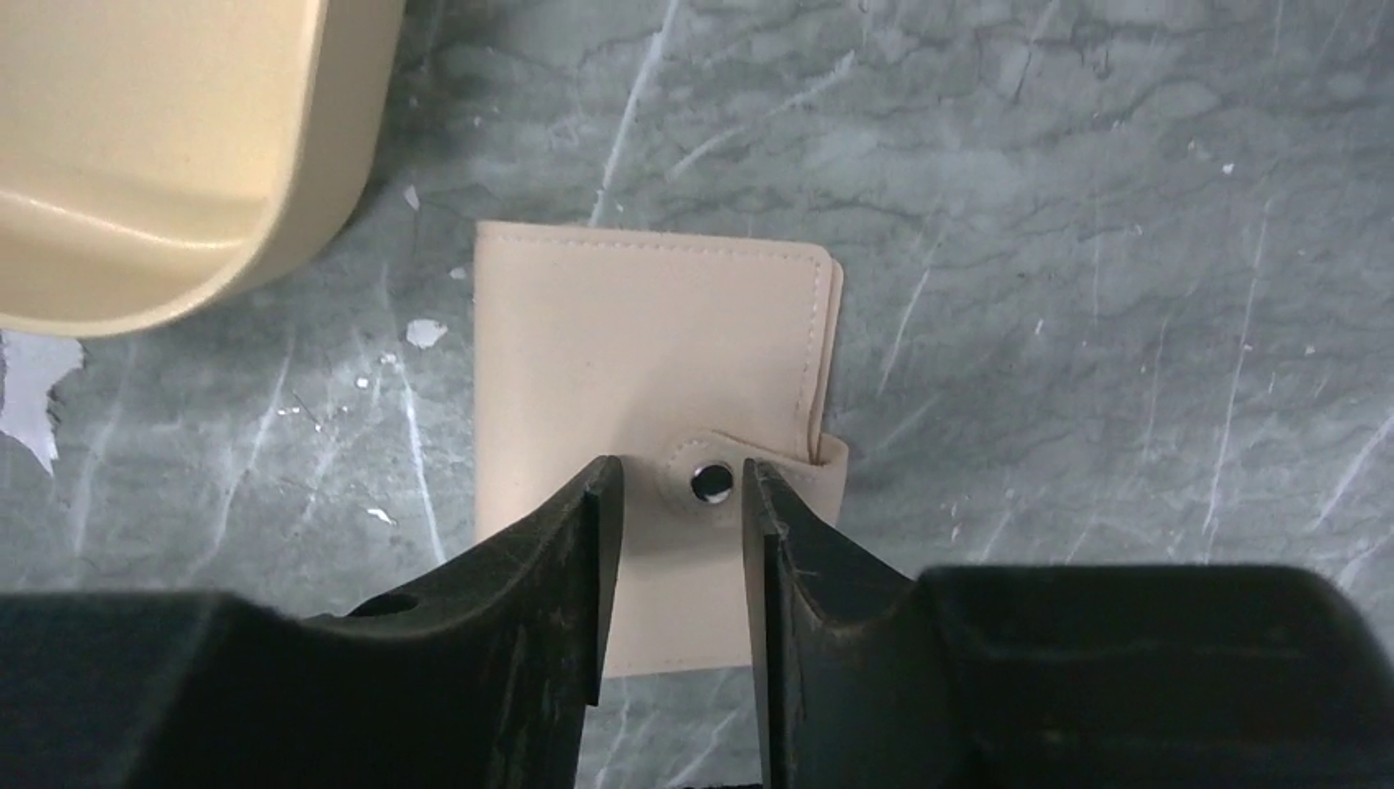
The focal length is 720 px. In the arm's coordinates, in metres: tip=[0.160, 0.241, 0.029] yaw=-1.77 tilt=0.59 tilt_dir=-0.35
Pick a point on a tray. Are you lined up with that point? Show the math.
Tray: at (165, 148)
Going straight down, the gripper lands at: (678, 449)
Gap right in the image ≈ -0.100 m
Gap up in the image ≈ 0.067 m
Image right, in the arm's axes = (cos(yaw), sin(yaw)) = (cos(-1.77), sin(-1.77)) = (-0.198, -0.980)
Image up, in the arm's axes = (-sin(yaw), cos(yaw)) = (0.980, -0.198)
Move = gap right × image right + gap up × image up = -0.100 × (-0.198, -0.980) + 0.067 × (0.980, -0.198) = (0.085, 0.085) m
New position = tip + move = (0.160, 0.241) + (0.085, 0.085) = (0.245, 0.326) m
Distance to move = √(0.085² + 0.085²) = 0.120 m
Lined up (within 0.02 m)? 0.120 ≥ 0.02, so no
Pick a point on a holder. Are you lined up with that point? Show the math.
Holder: at (641, 329)
Going straight down, the gripper lands at: (678, 449)
Gap right in the image ≈ -0.008 m
Gap up in the image ≈ 0.028 m
Image right, in the arm's axes = (cos(yaw), sin(yaw)) = (cos(-1.77), sin(-1.77)) = (-0.198, -0.980)
Image up, in the arm's axes = (-sin(yaw), cos(yaw)) = (0.980, -0.198)
Move = gap right × image right + gap up × image up = -0.008 × (-0.198, -0.980) + 0.028 × (0.980, -0.198) = (0.029, 0.002) m
New position = tip + move = (0.160, 0.241) + (0.029, 0.002) = (0.189, 0.243) m
Distance to move = √(0.029² + 0.002²) = 0.029 m
Lined up (within 0.02 m)? 0.029 ≥ 0.02, so no
